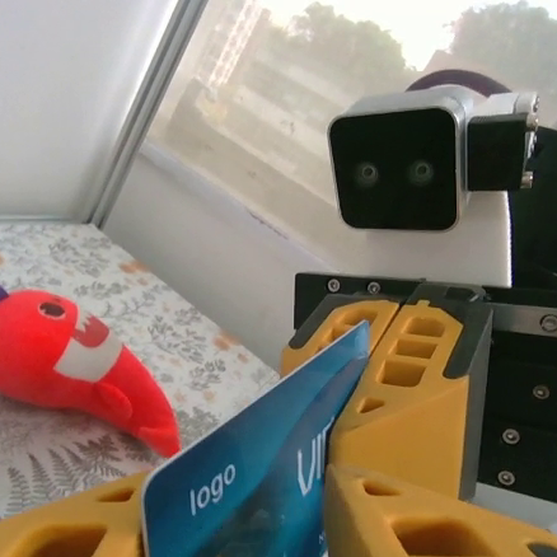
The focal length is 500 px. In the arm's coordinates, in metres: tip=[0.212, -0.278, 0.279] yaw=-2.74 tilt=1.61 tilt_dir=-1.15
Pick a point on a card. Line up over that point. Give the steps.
Card: pixel (243, 496)
Going straight down, the gripper lands at: (247, 491)
Offset right in the image ≈ -0.004 m
Offset up in the image ≈ -0.008 m
Image right, in the arm's axes = (cos(yaw), sin(yaw)) = (cos(-2.74), sin(-2.74)) = (-0.920, -0.391)
Image up, in the arm's axes = (-sin(yaw), cos(yaw)) = (0.391, -0.920)
Move = offset right × image right + offset up × image up = -0.004 × (-0.920, -0.391) + (-0.008) × (0.391, -0.920) = (0.001, 0.009) m
Target = tip + move = (0.212, -0.278) + (0.001, 0.009) = (0.213, -0.269) m
Distance to move = √(0.001² + 0.009²) = 0.009 m
Lined up to begin with (within 0.02 m)? 0.009 < 0.02, so yes
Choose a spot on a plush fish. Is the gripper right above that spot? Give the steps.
Plush fish: pixel (59, 363)
Going straight down, the gripper lands at: (247, 491)
Offset right in the image ≈ -0.072 m
Offset up in the image ≈ 0.280 m
Image right, in the arm's axes = (cos(yaw), sin(yaw)) = (cos(-2.74), sin(-2.74)) = (-0.920, -0.391)
Image up, in the arm's axes = (-sin(yaw), cos(yaw)) = (0.391, -0.920)
Move = offset right × image right + offset up × image up = -0.072 × (-0.920, -0.391) + 0.280 × (0.391, -0.920) = (0.176, -0.229) m
Target = tip + move = (0.212, -0.278) + (0.176, -0.229) = (0.388, -0.507) m
Distance to move = √(0.176² + (-0.229)²) = 0.289 m
Lined up (within 0.02 m)? 0.289 ≥ 0.02, so no
